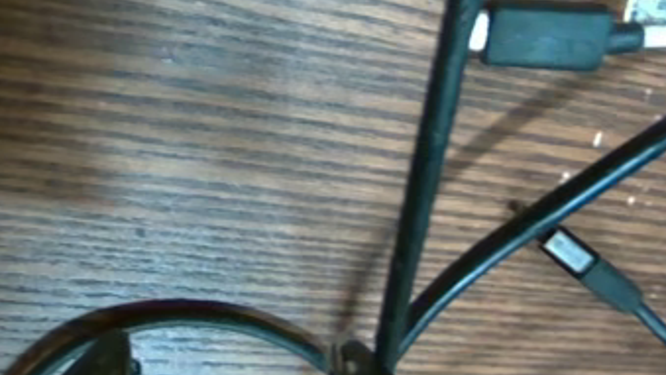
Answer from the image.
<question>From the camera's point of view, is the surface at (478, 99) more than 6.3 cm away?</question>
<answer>Yep.</answer>
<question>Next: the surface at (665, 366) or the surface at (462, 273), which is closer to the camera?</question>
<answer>surface at (462, 273)</answer>
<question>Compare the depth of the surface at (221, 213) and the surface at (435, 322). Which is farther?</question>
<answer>surface at (435, 322)</answer>
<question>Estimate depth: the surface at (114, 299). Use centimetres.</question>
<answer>12.2</answer>
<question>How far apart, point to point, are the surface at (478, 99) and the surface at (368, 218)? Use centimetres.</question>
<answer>3.3</answer>
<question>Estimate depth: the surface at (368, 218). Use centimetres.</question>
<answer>13.5</answer>
